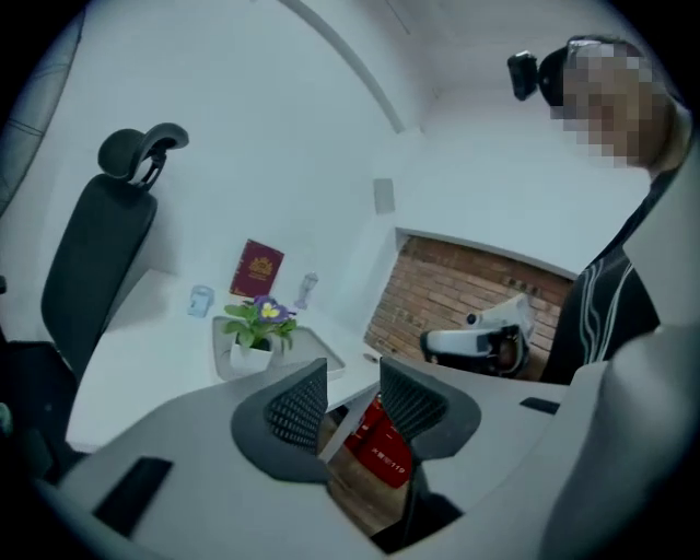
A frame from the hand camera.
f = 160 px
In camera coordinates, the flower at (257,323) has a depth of 22.8 cm.
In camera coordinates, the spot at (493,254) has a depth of 75.4 cm.
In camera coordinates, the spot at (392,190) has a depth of 90.6 cm.
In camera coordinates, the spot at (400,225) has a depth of 99.3 cm.
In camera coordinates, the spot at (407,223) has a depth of 96.7 cm.
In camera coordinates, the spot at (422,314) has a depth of 93.2 cm.
